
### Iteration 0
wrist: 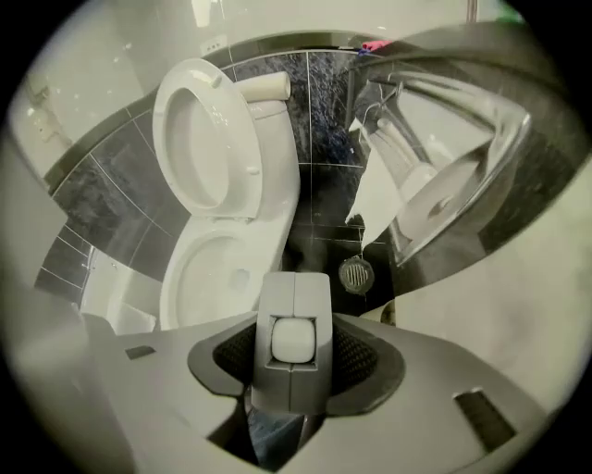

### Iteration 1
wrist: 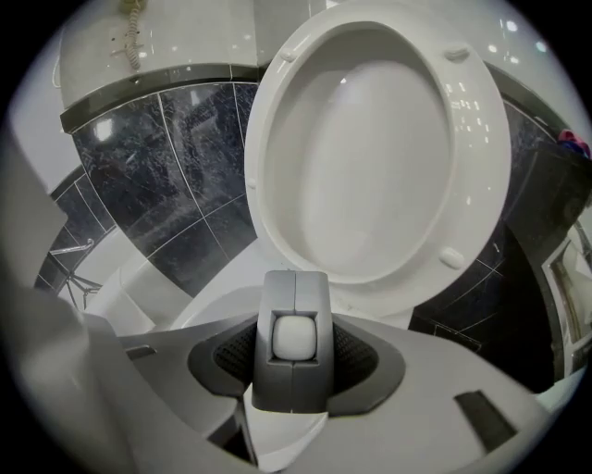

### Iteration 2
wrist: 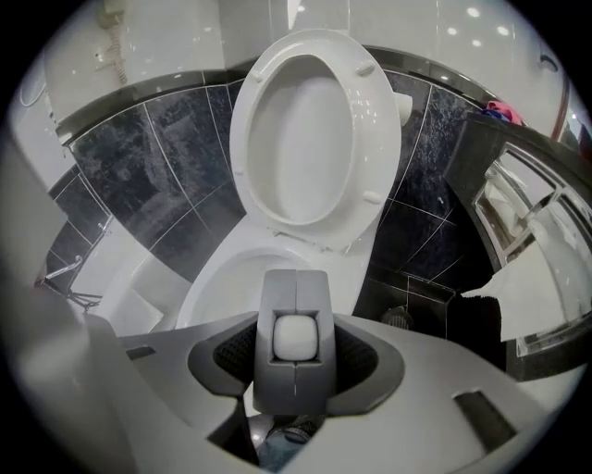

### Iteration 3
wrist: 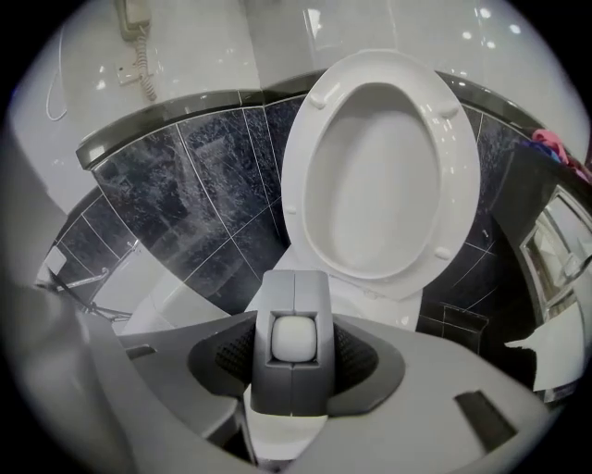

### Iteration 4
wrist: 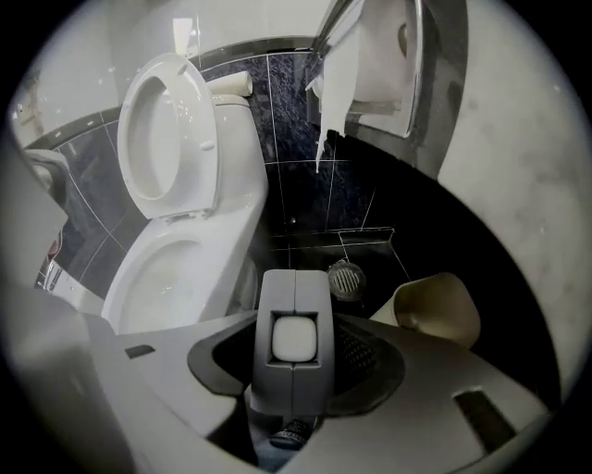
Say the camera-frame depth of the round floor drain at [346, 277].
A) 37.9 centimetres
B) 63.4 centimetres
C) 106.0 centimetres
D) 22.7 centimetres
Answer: B)
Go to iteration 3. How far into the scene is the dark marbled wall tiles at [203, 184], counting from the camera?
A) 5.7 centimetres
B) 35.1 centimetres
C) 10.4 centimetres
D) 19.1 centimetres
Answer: B)
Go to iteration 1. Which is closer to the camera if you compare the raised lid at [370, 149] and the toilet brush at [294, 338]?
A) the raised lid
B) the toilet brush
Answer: B)
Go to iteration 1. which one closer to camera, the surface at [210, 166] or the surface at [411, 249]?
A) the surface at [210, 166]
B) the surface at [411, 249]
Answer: B)
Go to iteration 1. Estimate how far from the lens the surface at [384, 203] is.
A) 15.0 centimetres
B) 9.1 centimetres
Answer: A)
